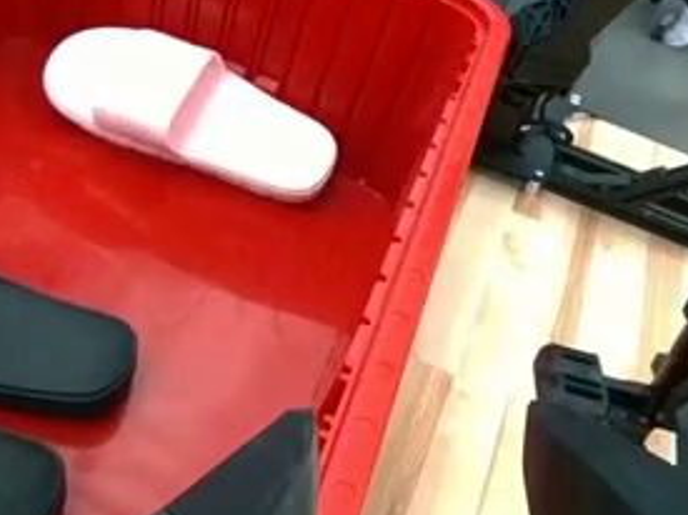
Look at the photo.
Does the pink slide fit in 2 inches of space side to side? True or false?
false

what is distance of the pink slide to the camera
25.6 inches

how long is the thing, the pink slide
9.8 inches

